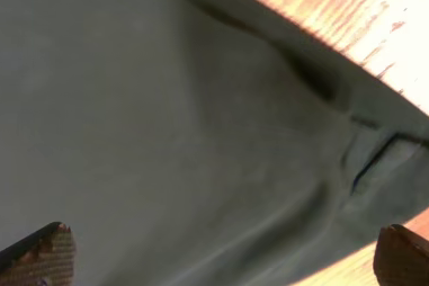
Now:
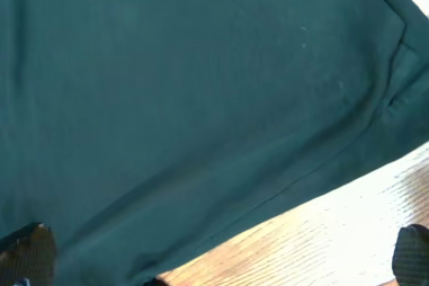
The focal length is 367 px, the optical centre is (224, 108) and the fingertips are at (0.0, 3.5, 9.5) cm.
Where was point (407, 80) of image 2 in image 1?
[368, 159]
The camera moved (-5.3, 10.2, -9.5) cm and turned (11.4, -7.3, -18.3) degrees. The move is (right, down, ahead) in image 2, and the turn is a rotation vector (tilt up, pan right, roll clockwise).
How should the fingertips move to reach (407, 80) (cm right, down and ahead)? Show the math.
In image 1: (368, 159)
Lens distortion: small
Without the rotation = (368, 159) rotated by (-11.4, 7.3, 18.3) degrees = (397, 298)
Shift in y = 298 − 80 = 218 px
Pixels from centre = 298 − 108 = 190 px
Depth = (focal length × move down − pixels from centre × move ahead) / shift = (367 × 10.2 − 190 × (-9.5)) / 218 = (3743.4 − (-1805)) / 218 = 5548.4 / 218 = 25.5 cm
Right of the camera = (x − centre x) × depth / focal length = (407 − 224) × 25.5 / 367 = 12.7 cm
Down from the camera = (y − centre y) × depth / focal length = (80 − 108) × 25.5 / 367 = -1.9 cm
Offset = (right, down, depth) − fingertips = (12.7, -1.9, 25.5) − (0.0, 3.5, 9.5) = (12.7, -5.4, 16.0) cm
Between the fingers? no
